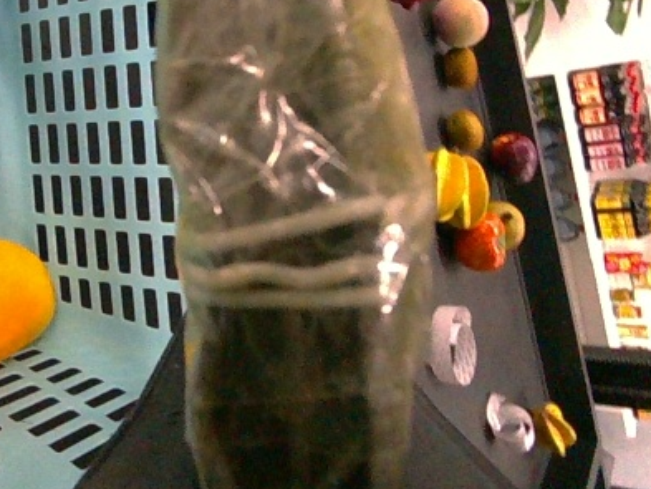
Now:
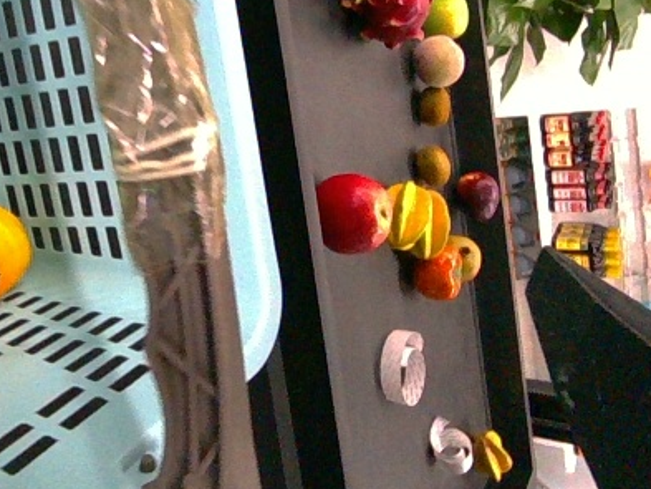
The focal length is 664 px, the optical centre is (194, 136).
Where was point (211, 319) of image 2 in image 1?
moved
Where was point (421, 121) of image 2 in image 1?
[448, 84]
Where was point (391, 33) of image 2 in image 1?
out of view
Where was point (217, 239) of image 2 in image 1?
moved
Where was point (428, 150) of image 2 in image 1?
[457, 114]
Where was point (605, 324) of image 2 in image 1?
on the gripper
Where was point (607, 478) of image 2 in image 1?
on the gripper
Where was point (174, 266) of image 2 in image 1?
moved
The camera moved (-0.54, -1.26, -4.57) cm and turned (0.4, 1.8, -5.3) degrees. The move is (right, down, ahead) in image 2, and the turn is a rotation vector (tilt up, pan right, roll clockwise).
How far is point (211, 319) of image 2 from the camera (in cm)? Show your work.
In image 1: it moved, so can't triangulate
Estimated depth ≈ 10.0 cm
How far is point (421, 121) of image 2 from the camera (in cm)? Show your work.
In image 1: (448, 84)
Lens distortion: small
Without the rotation = (448, 84) rotated by (-0.4, -1.8, 5.3) degrees = (428, 112)
Disparity in y = 112 − 121 = -9 px, too small to triangulate
Estimated depth ≈ 111.1 cm
